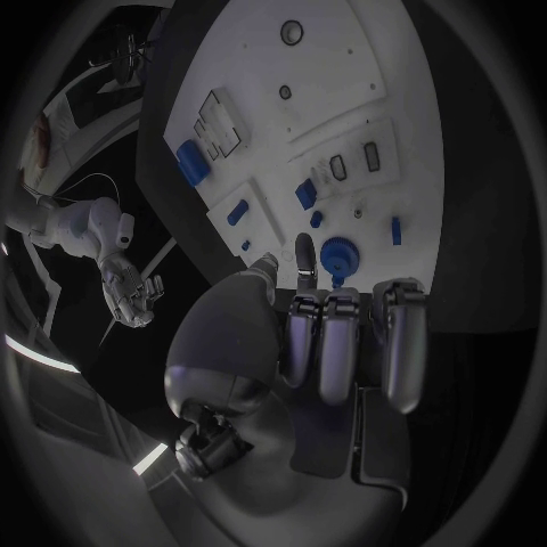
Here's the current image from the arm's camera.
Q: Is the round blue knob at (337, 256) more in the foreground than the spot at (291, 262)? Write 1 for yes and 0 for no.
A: 1
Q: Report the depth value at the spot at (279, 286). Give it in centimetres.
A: 36.7 cm
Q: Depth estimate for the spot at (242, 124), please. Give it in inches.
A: 6.2 in
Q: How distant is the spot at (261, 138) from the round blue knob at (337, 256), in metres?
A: 0.163 m
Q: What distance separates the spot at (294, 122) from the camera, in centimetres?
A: 13.1 cm
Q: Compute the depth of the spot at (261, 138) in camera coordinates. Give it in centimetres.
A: 16.6 cm
